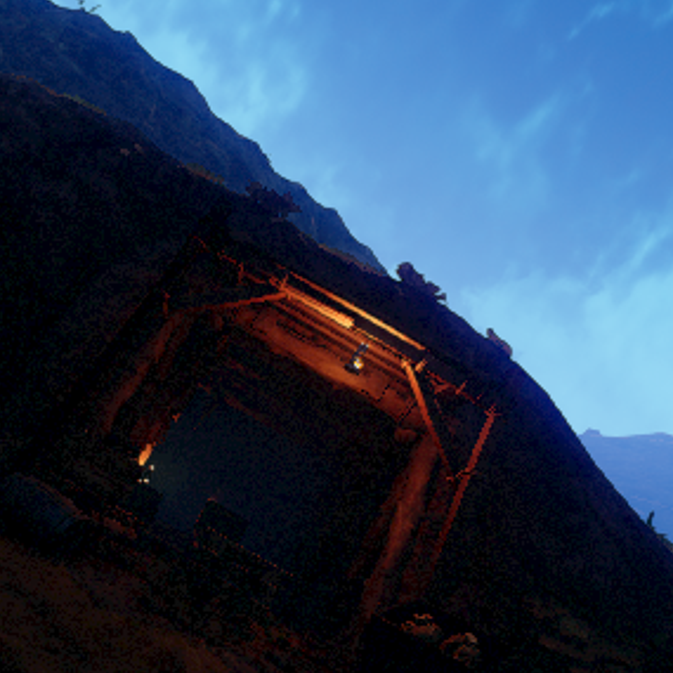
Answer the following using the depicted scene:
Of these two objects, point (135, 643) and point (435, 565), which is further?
point (435, 565)

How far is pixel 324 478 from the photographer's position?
22.8m

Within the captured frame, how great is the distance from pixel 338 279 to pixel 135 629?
1014 centimetres

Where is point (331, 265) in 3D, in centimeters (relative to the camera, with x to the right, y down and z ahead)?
(-17, -147, 1665)

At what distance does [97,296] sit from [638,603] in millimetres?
10147

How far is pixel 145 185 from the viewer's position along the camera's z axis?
48.2 ft

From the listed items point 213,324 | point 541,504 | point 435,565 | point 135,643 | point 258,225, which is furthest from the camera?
point 258,225

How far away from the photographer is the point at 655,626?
1233cm

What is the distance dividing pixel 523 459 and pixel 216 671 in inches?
335

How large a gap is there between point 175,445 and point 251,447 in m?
2.82

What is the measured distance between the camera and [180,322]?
12140 millimetres

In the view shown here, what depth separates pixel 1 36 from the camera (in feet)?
120

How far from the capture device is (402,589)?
10.8m

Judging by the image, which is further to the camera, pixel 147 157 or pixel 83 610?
pixel 147 157

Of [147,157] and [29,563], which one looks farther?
[147,157]

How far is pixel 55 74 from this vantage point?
37.1m

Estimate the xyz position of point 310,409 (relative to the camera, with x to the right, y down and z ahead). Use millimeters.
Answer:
(-666, 1781, 17930)

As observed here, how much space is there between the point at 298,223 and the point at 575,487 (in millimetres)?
35134

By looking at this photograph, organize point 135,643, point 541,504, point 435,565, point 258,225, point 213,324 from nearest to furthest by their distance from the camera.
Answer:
point 135,643 → point 435,565 → point 213,324 → point 541,504 → point 258,225

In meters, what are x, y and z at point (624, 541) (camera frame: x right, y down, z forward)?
(5.03, 3.68, 13.63)

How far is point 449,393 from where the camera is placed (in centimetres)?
1158

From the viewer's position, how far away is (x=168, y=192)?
1472cm

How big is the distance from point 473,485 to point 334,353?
12.2 feet
